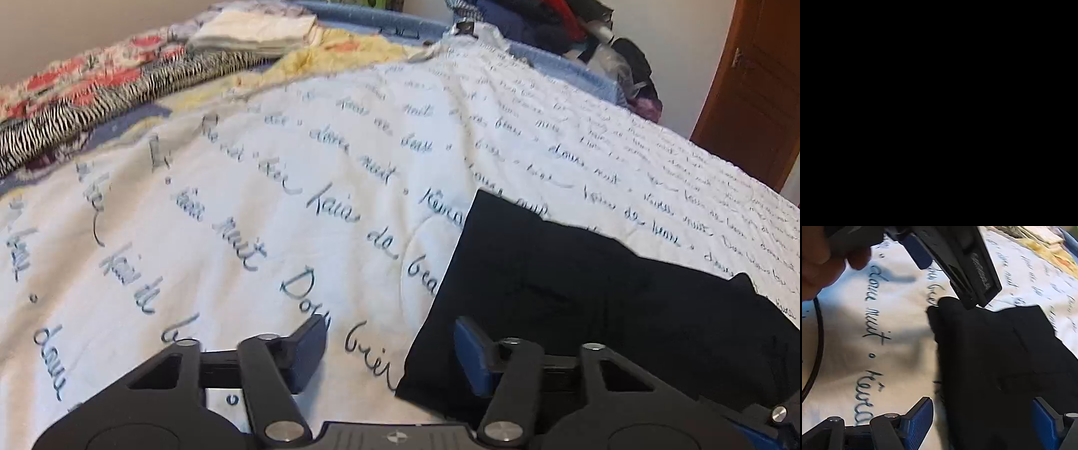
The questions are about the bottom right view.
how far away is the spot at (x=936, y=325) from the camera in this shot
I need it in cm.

24.9

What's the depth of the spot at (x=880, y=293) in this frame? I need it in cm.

25.1

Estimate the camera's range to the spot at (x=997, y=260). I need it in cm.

45.4

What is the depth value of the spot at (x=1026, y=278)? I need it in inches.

18.0

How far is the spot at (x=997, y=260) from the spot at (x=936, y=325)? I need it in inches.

10.5

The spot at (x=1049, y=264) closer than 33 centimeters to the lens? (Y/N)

N

